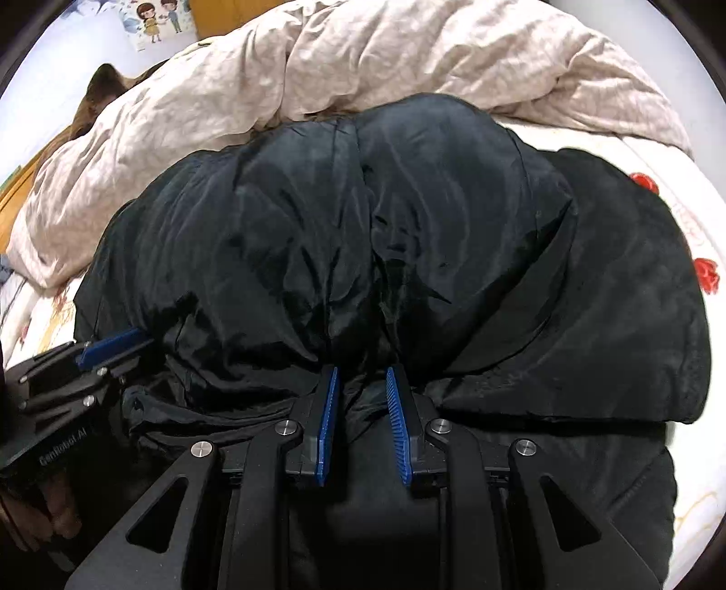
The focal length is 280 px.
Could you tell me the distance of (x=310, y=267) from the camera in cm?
11.6

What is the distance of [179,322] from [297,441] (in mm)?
90

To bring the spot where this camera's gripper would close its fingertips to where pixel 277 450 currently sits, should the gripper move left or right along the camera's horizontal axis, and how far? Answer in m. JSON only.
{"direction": "left", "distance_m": 0.023}

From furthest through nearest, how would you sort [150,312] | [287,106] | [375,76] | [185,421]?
1. [287,106]
2. [375,76]
3. [150,312]
4. [185,421]

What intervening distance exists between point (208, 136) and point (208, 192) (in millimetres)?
312

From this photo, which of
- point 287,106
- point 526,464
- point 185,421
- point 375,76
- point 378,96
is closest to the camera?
point 526,464

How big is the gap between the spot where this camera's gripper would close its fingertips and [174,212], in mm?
143

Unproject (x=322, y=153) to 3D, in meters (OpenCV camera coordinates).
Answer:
(-0.021, -0.081, 0.133)

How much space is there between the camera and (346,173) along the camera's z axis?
126 mm

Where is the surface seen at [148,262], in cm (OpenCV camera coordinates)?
(-12.5, -2.5, 12.8)

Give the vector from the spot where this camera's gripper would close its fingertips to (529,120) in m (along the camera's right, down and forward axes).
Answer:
(0.253, -0.315, 0.168)

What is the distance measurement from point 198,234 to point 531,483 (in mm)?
161

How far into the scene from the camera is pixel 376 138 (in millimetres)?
131

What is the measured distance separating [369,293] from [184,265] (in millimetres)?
93

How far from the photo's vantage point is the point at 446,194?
4.35 inches

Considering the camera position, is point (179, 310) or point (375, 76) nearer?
point (179, 310)

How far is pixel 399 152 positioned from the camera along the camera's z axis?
122mm

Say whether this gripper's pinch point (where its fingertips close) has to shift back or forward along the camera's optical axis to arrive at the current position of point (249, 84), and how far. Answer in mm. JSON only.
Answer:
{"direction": "forward", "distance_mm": 176}

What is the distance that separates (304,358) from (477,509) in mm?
84

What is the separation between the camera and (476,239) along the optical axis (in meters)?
0.11

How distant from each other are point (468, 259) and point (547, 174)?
0.214 feet

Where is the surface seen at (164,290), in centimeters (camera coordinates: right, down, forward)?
(-10.2, -0.7, 11.8)

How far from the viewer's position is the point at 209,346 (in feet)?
0.35

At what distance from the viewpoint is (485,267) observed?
103mm

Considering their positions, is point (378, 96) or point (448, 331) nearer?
point (448, 331)

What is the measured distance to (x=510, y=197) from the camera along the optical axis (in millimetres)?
101
